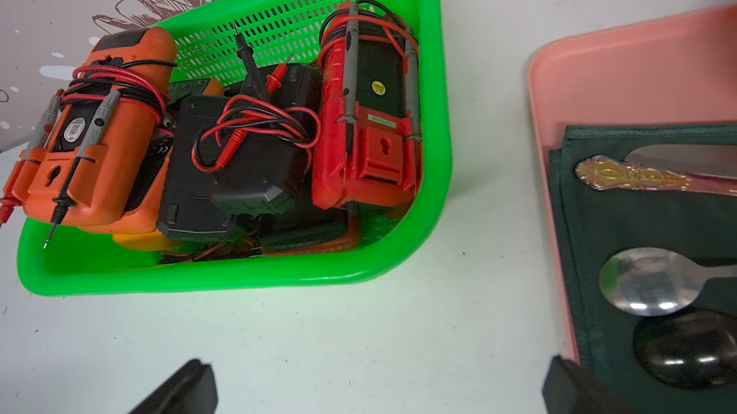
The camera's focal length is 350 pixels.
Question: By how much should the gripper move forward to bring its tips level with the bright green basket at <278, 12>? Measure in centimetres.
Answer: ~31.4 centimetres

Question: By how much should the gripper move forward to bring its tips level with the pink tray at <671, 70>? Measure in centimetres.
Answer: ~21.6 centimetres

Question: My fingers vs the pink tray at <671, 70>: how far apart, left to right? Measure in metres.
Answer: right by 0.226 metres

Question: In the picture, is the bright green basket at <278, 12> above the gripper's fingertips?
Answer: yes

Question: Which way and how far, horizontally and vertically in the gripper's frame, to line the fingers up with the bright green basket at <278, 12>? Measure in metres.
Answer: left by 0.100 metres; up by 0.069 metres

